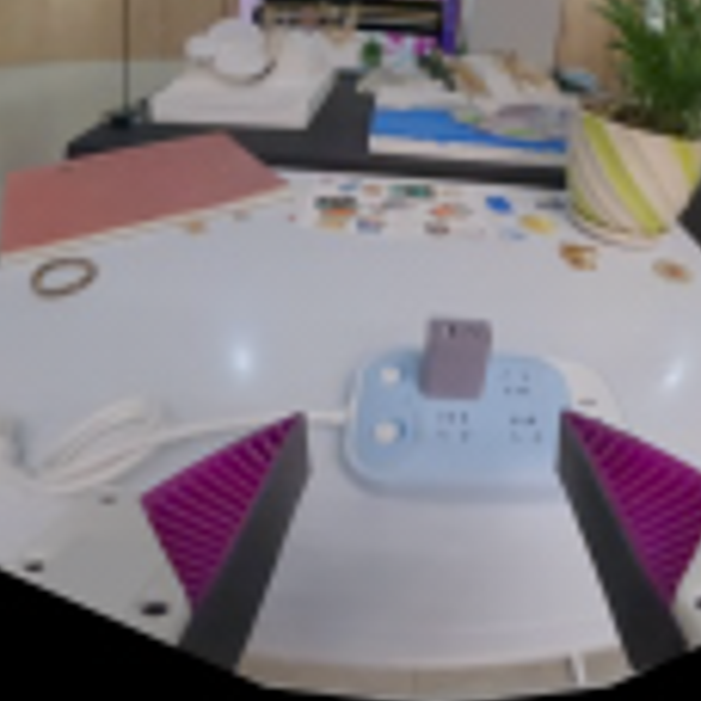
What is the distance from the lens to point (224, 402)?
1.233 ft

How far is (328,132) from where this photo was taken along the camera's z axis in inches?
36.68

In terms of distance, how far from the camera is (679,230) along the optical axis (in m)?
0.626

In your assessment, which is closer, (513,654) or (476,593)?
(513,654)

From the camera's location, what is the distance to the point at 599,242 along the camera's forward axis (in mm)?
590

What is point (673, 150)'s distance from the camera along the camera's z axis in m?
0.467

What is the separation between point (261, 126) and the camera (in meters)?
0.951

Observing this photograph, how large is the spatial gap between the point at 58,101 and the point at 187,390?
4.906 m

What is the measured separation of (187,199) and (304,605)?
0.499 m

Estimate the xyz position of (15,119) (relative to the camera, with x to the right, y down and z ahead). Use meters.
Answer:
(-2.915, -1.656, 3.537)

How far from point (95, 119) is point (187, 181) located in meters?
3.659

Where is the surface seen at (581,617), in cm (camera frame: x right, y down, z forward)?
(11.4, 15.6, 24.8)

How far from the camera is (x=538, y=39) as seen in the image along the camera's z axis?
3.114 m

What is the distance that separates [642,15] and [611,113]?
5.48 inches

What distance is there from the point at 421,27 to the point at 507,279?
3553mm

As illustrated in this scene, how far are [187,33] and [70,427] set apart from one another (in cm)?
594.7

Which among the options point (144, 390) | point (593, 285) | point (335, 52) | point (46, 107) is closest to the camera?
point (144, 390)

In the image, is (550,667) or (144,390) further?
(144,390)

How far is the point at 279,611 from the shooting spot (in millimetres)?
258

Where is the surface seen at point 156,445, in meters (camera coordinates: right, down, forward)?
(-0.118, 0.063, 0.310)

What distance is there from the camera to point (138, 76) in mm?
4592

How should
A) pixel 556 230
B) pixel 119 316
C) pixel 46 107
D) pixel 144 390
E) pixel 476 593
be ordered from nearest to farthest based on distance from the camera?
pixel 476 593, pixel 144 390, pixel 119 316, pixel 556 230, pixel 46 107

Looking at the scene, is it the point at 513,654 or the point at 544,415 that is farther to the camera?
the point at 544,415
